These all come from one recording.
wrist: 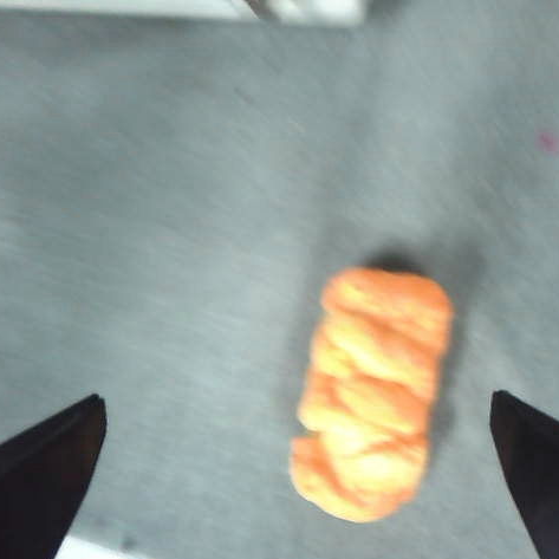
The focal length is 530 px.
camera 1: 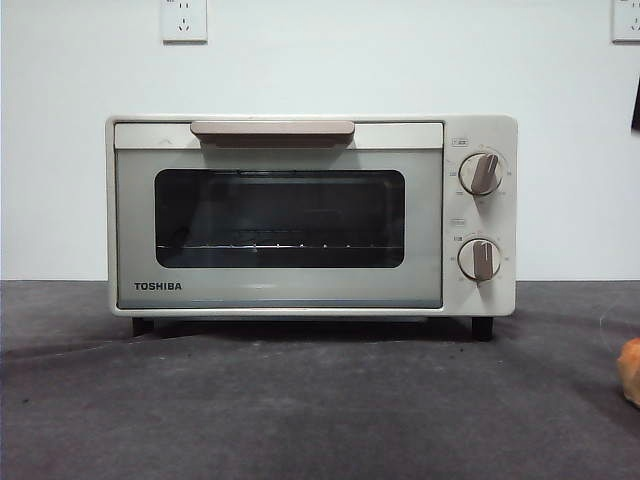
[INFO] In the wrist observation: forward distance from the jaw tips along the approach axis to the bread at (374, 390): 86 mm
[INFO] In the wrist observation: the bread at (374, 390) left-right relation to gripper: right
